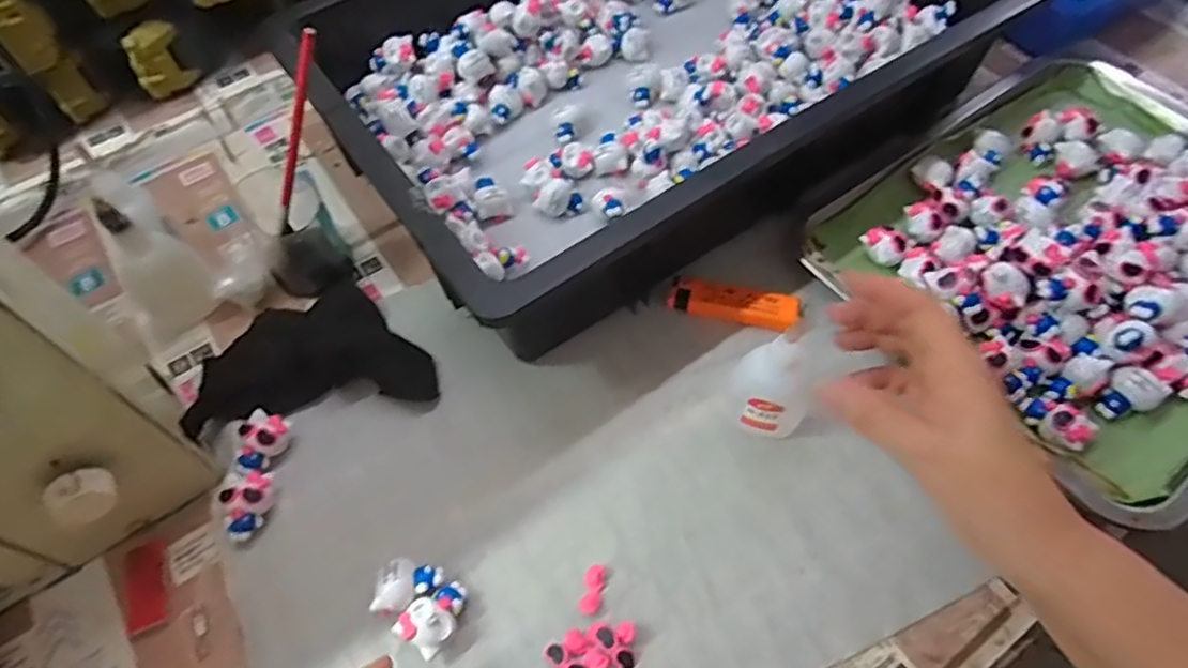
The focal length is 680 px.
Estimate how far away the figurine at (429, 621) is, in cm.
33.3
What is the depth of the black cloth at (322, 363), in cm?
41.0
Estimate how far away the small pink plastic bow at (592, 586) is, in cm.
34.5
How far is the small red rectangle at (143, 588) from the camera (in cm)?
35.4
